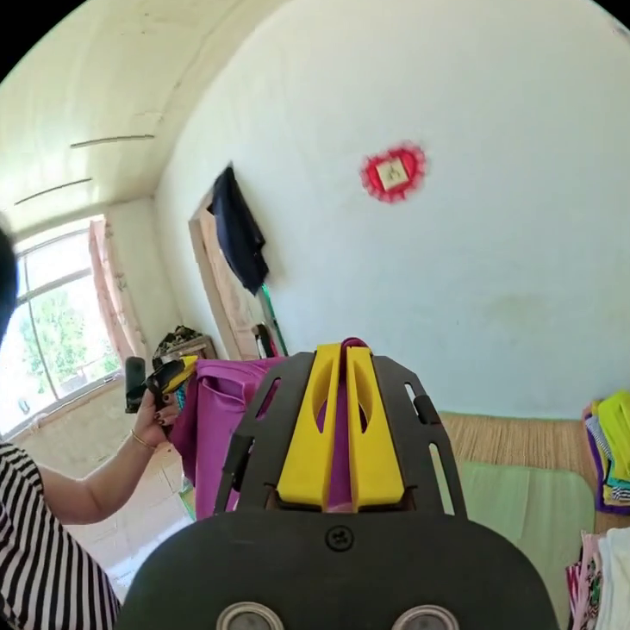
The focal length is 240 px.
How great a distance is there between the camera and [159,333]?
8.224 feet

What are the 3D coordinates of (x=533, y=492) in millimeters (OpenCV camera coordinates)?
(575, 450, 348)

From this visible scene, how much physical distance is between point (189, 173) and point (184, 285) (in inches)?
43.95

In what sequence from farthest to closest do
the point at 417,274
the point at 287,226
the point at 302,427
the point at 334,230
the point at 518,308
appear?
the point at 287,226
the point at 334,230
the point at 417,274
the point at 518,308
the point at 302,427

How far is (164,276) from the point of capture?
104.02 inches

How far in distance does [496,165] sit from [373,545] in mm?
906

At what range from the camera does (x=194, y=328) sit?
8.198ft

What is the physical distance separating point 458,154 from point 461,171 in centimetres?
6.2

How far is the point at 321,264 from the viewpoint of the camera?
1105 mm

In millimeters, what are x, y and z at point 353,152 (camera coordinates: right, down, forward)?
(137, -649, 851)

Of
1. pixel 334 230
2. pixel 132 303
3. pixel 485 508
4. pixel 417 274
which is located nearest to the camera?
pixel 485 508

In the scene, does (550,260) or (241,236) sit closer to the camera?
(550,260)

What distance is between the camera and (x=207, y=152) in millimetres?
1505

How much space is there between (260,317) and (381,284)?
83.7cm

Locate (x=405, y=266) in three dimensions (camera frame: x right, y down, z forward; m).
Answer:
(0.327, -0.184, 0.843)

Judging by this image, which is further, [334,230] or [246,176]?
[246,176]

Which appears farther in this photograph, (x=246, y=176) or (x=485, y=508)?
(x=246, y=176)

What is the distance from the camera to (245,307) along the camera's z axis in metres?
1.684

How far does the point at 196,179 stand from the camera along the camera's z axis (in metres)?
1.698

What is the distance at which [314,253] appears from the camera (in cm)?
111.8

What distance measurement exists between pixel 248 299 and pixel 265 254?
0.362 metres

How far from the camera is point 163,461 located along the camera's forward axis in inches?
78.81

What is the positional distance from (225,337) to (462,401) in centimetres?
188.2
